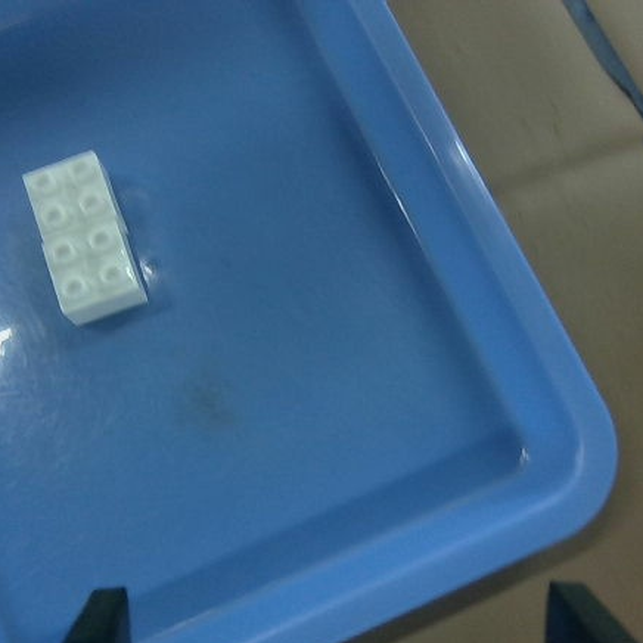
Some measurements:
gripper-frame offset to the block in centimetres? Round it. Answer: Left 9cm, up 9cm, forward 13cm
